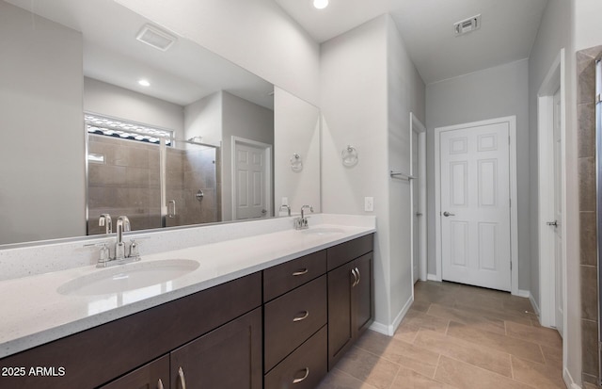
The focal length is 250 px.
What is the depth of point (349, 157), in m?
2.355
